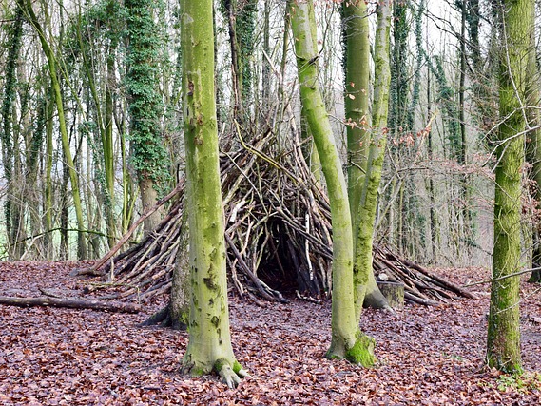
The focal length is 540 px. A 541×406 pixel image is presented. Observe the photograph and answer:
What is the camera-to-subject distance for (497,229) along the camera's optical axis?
16.8 feet

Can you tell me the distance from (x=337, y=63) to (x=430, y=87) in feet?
16.6

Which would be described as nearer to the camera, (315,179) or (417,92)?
(315,179)

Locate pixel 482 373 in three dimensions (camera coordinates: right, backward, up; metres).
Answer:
(2.09, -5.29, -1.68)

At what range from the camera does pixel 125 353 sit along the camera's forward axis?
5.12 meters

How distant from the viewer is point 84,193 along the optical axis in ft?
66.0

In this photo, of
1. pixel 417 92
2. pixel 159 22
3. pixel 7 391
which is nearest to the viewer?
pixel 7 391

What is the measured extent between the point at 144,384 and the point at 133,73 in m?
10.4

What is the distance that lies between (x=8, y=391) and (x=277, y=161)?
6521 mm

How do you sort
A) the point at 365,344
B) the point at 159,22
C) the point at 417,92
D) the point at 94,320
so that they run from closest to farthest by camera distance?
the point at 365,344 → the point at 94,320 → the point at 159,22 → the point at 417,92

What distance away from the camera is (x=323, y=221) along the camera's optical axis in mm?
9827

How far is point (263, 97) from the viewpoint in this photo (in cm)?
1052

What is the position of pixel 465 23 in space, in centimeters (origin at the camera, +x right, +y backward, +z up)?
(643, -1774, 593)

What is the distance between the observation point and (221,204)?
448 centimetres

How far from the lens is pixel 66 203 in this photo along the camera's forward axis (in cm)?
1875

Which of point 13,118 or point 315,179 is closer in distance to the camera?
point 315,179

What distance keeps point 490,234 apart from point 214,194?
17.8 metres

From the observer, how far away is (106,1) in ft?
49.7

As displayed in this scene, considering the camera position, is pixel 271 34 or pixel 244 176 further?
pixel 271 34

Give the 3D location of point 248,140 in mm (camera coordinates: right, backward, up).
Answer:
(-410, -10060, 1177)

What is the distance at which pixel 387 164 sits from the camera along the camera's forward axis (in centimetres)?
1616

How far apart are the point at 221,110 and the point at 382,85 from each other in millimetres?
7817

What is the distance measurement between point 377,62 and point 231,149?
4.61 metres
